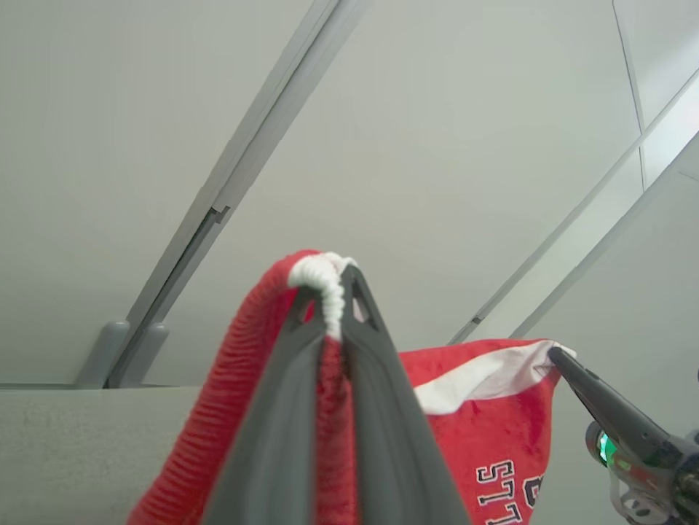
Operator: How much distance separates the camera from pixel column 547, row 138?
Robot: about 87.0 centimeters
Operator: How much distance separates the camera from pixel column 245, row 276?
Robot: about 66.4 centimeters
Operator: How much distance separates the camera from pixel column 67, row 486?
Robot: about 27.0 centimeters
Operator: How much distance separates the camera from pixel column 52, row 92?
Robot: about 37.2 centimeters
